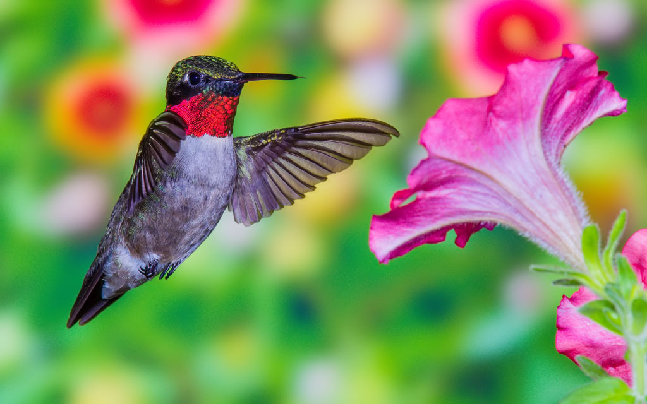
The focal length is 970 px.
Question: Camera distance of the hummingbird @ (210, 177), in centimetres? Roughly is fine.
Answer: The depth is 21 cm.

